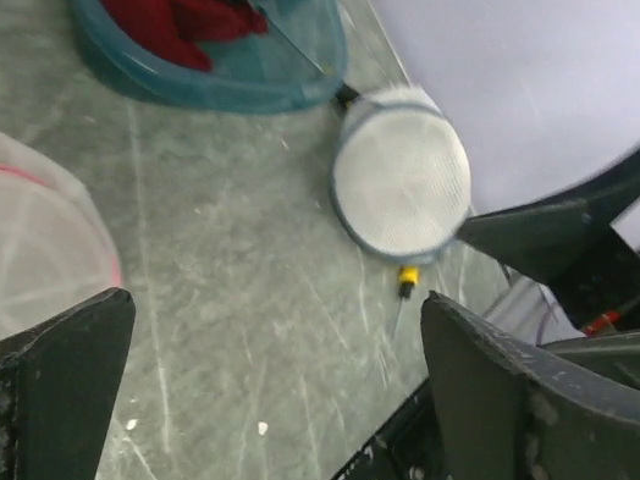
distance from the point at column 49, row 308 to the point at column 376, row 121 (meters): 0.352
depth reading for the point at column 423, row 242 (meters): 0.556
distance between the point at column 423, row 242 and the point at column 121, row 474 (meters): 0.356
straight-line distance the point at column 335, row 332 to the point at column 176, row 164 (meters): 0.208
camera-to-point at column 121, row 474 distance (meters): 0.337
